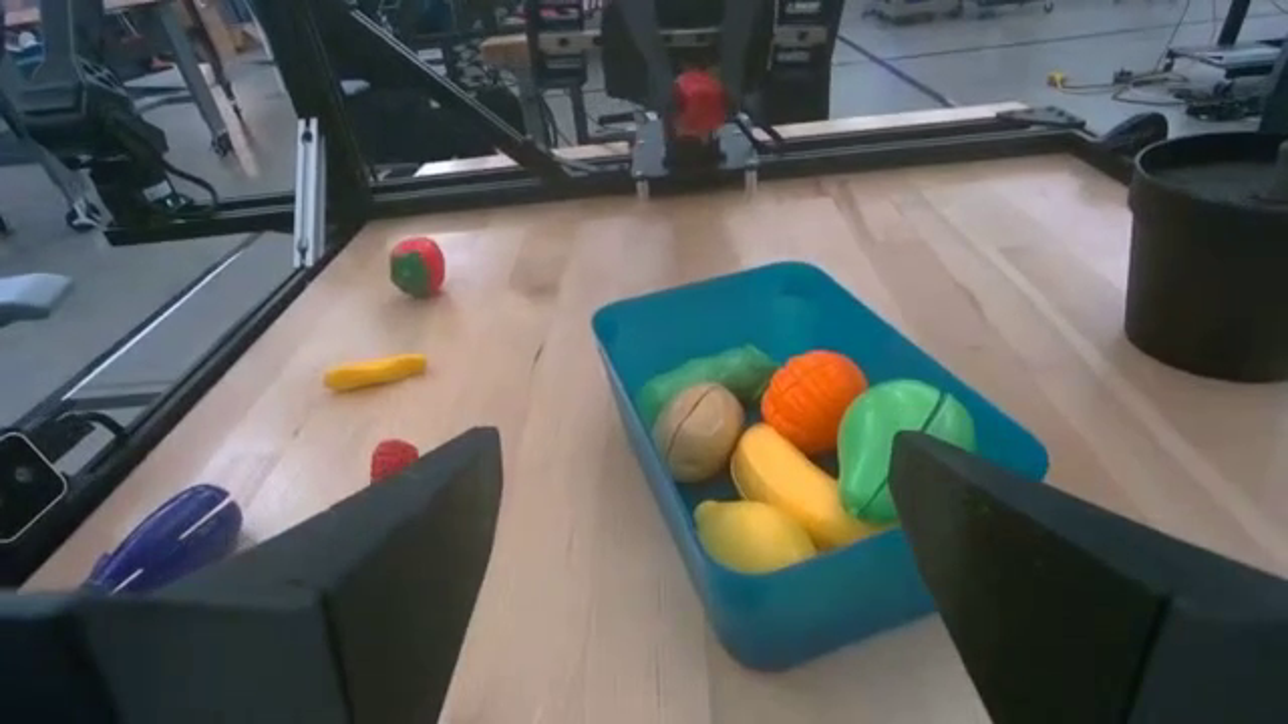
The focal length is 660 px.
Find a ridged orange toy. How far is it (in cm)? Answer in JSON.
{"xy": [816, 383], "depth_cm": 30.9}
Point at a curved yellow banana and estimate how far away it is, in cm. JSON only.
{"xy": [779, 481], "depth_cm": 28.0}
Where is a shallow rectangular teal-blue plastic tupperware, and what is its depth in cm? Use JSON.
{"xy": [793, 612], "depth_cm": 21.8}
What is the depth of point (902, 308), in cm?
44.5
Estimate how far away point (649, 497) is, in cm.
32.6
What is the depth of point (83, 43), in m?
0.66
